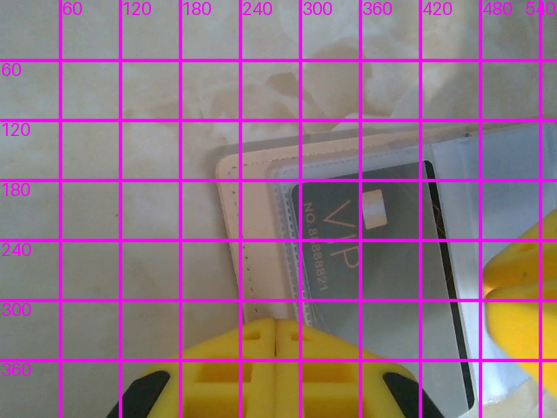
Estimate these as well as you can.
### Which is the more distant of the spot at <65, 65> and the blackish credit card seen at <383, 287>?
the blackish credit card seen at <383, 287>

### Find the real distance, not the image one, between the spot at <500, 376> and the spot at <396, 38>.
13.3 centimeters

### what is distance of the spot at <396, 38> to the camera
12.4 centimeters

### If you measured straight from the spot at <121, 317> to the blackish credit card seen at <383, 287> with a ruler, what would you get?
7.6 centimeters

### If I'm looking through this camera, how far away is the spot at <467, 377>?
12.1 centimeters

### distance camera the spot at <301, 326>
8.5 centimeters

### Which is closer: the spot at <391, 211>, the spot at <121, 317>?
the spot at <121, 317>

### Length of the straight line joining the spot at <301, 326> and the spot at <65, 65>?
8.5 centimeters

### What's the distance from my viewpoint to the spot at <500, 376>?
13.0 centimeters

